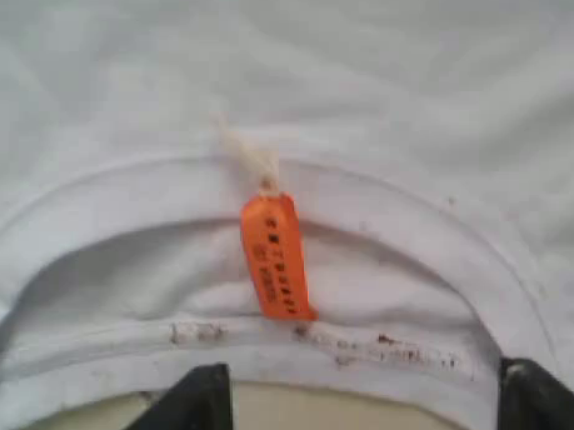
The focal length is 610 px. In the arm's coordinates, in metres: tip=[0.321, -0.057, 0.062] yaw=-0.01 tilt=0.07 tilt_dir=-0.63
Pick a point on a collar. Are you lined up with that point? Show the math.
Collar: pixel (334, 345)
Where the gripper would land: (347, 246)
Offset right in the picture ≈ -0.005 m
Offset up in the picture ≈ -0.034 m
Picture right, in the arm's axes = (cos(yaw), sin(yaw)) = (cos(-0.01), sin(-0.01)) = (1.000, -0.010)
Picture up, in the arm's axes = (-sin(yaw), cos(yaw)) = (0.010, 1.000)
Move = offset right × picture right + offset up × picture up = -0.005 × (1.000, -0.010) + (-0.034) × (0.010, 1.000) = (-0.005, -0.034) m
Goal = tip + move = (0.321, -0.057) + (-0.005, -0.034) = (0.316, -0.091) m
Length of the move = √((-0.005)² + (-0.034)²) = 0.034 m
Lined up (within 0.02 m)? 0.034 ≥ 0.02, so no
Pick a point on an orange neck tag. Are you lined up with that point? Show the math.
Orange neck tag: pixel (279, 258)
Where the gripper would land: (347, 246)
Offset right in the picture ≈ -0.020 m
Offset up in the picture ≈ 0.004 m
Picture right, in the arm's axes = (cos(yaw), sin(yaw)) = (cos(-0.01), sin(-0.01)) = (1.000, -0.010)
Picture up, in the arm's axes = (-sin(yaw), cos(yaw)) = (0.010, 1.000)
Move = offset right × picture right + offset up × picture up = -0.020 × (1.000, -0.010) + 0.004 × (0.010, 1.000) = (-0.020, 0.004) m
Goal = tip + move = (0.321, -0.057) + (-0.020, 0.004) = (0.301, -0.053) m
Length of the move = √((-0.020)² + 0.004²) = 0.02040 m
Lined up (within 0.02 m)? 0.02040 ≥ 0.02, so no
